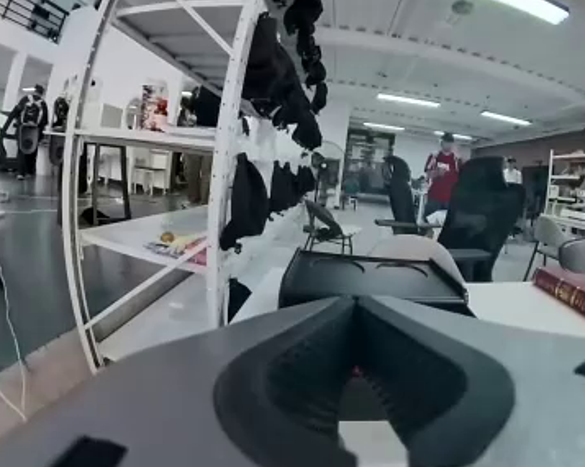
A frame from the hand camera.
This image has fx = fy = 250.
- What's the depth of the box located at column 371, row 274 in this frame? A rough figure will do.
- 0.4 m
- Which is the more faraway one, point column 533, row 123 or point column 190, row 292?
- point column 533, row 123
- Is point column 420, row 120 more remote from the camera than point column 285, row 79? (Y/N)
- Y
